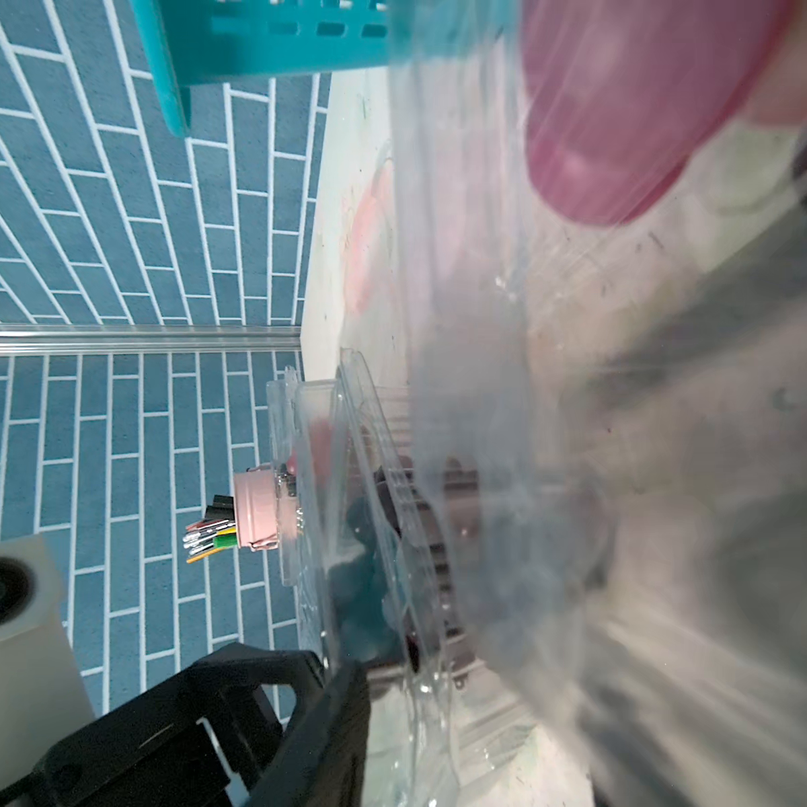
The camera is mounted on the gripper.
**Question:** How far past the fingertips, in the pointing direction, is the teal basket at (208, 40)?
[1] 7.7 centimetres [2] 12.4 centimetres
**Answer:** [2]

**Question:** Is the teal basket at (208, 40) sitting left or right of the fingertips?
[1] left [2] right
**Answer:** [1]

